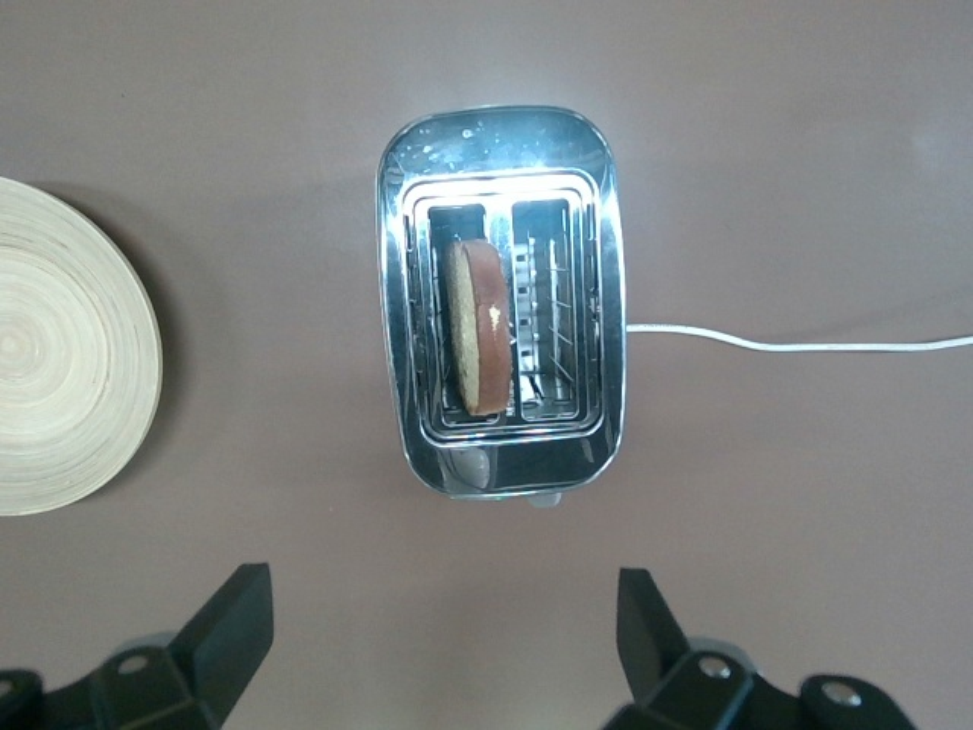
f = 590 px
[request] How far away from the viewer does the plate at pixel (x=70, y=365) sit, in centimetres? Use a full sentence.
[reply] The depth of the plate at pixel (x=70, y=365) is 54.3 cm.
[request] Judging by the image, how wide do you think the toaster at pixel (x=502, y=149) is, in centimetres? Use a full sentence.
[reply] In reality, the toaster at pixel (x=502, y=149) is 15.4 cm wide.
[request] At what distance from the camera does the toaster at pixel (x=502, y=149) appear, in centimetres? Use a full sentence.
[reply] The z-distance from the camera to the toaster at pixel (x=502, y=149) is 35.5 cm.
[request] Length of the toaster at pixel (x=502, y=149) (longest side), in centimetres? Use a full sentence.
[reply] Tip to tip, the toaster at pixel (x=502, y=149) measures about 24.8 cm.
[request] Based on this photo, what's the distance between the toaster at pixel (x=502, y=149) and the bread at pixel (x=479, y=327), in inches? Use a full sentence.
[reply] The distance from the toaster at pixel (x=502, y=149) to the bread at pixel (x=479, y=327) is 4.6 in.
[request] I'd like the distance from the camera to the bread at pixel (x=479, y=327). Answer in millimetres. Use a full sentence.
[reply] The bread at pixel (x=479, y=327) sits 317 mm from the camera.
